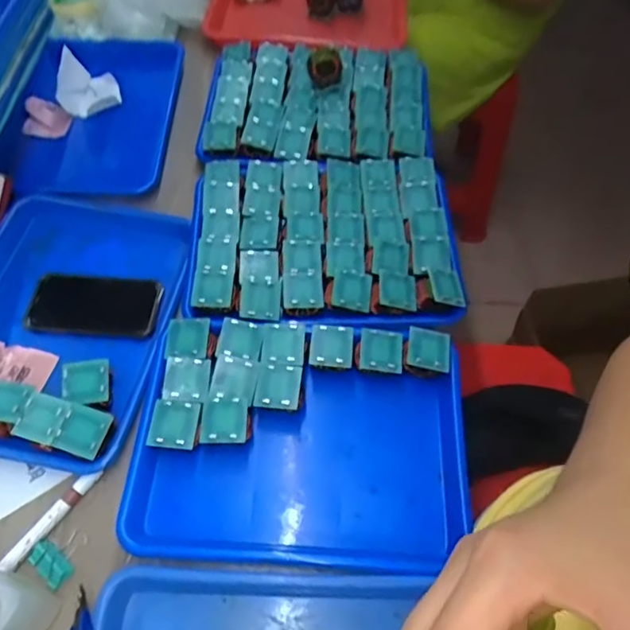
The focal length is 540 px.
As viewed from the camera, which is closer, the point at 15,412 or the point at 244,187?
the point at 15,412

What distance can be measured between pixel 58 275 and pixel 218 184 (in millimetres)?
233

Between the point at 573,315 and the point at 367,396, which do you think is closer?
the point at 367,396

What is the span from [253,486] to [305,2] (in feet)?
3.353

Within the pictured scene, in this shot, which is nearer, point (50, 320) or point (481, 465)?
point (50, 320)

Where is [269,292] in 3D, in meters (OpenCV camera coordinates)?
(-0.053, -0.026, 0.621)

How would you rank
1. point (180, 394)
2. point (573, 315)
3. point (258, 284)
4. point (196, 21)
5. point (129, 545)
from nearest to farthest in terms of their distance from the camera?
1. point (129, 545)
2. point (180, 394)
3. point (258, 284)
4. point (196, 21)
5. point (573, 315)

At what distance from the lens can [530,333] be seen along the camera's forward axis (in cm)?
123.3

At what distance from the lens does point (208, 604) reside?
1.608 feet

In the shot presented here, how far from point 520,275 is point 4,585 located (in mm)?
1363

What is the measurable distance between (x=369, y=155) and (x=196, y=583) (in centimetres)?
57.8

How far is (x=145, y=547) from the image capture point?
0.494 meters

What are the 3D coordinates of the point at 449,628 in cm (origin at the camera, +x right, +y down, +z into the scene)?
(4.0, 9.3, 15.9)

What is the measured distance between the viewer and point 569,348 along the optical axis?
1.295 meters

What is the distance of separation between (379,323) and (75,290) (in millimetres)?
381

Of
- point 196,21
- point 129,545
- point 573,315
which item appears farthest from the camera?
point 573,315

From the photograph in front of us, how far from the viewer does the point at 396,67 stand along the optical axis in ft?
2.936

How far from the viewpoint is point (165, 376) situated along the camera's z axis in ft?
1.824

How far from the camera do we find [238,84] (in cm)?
84.0

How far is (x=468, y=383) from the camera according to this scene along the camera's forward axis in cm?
83.4

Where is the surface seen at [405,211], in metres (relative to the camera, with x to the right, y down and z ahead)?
(0.118, -0.135, 0.697)

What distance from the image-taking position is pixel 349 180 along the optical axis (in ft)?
2.376

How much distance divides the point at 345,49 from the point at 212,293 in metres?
0.534
